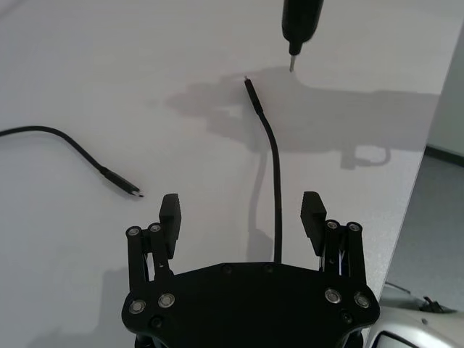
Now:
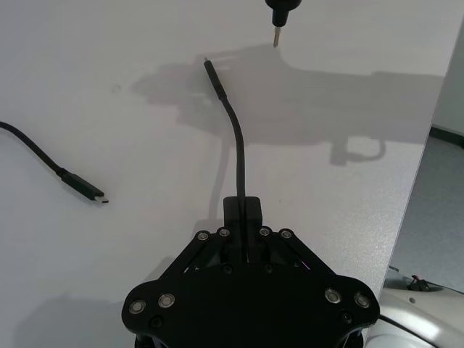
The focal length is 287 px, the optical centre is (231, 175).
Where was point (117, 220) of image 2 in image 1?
[152, 212]
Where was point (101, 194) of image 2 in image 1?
[137, 190]
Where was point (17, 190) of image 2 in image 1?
[65, 185]
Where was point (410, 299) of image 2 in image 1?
[422, 319]
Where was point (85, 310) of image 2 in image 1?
[123, 288]
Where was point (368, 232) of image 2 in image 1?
[375, 228]
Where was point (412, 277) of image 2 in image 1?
[424, 299]
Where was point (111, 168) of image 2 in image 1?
[146, 168]
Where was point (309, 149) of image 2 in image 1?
[321, 155]
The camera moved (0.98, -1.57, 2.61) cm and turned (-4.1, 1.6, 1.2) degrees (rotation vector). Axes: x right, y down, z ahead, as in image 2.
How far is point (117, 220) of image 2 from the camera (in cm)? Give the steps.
Match in image 1: (152, 212)
Lens distortion: small
Corrected for the turn = (152, 212) rotated by (4.1, -1.6, -1.2) degrees = (144, 193)
Disparity in x = 144 - 117 = 27 px
Pixels from centre = 144 - 231 = -87 px
Depth = (focal length * move right - pixels from centre * move ahead) / disparity = (287 * 0.98 - (-87) * 2.61) / 27 = (281.26 - (-227.07)) / 27 = 508.33 / 27 = 18.8 cm
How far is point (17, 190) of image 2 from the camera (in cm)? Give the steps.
Match in image 1: (65, 185)
Lens distortion: small
Corrected for the turn = (65, 185) rotated by (4.1, -1.6, -1.2) degrees = (54, 168)
Disparity in x = 54 - 17 = 37 px
Pixels from centre = 54 - 231 = -177 px
Depth = (focal length * move right - pixels from centre * move ahead) / disparity = (287 * 0.98 - (-177) * 2.61) / 37 = (281.26 - (-461.97)) / 37 = 743.23 / 37 = 20.1 cm
